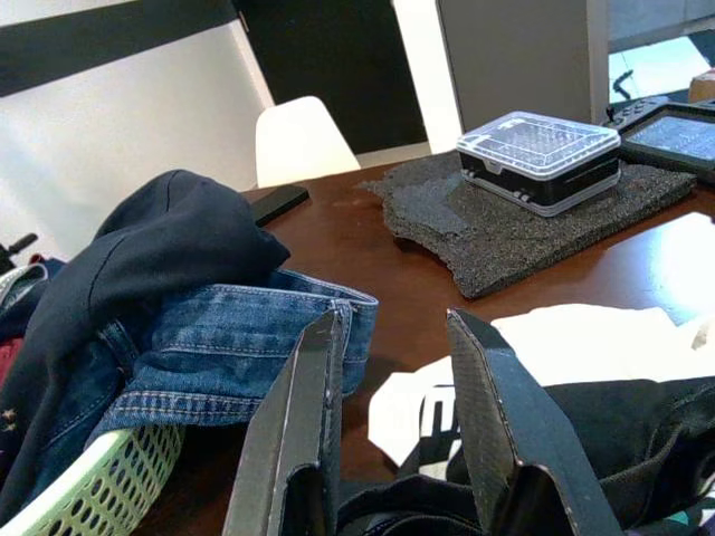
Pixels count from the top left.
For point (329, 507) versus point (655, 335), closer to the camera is point (329, 507).
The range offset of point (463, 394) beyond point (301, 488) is 29 millimeters.
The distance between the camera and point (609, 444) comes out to 183 millimeters.
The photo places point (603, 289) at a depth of 346 millimeters.
